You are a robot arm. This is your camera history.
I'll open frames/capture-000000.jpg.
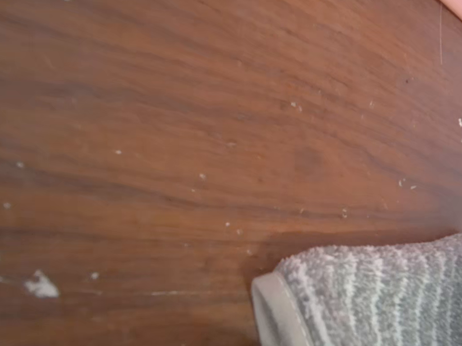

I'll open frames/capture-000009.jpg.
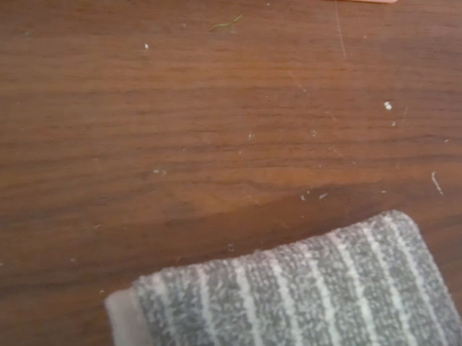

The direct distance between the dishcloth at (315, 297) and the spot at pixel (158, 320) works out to 0.051 metres.
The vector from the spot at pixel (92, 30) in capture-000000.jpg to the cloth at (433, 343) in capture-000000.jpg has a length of 0.149 metres.
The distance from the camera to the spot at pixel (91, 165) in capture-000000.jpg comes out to 0.083 metres.
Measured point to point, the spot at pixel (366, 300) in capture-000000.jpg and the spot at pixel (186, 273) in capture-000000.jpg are 0.062 metres apart.
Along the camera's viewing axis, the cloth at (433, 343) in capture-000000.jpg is 0.102 metres out.
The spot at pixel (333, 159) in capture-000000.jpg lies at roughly 0.119 metres from the camera.
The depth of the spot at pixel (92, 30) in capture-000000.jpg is 0.089 metres.
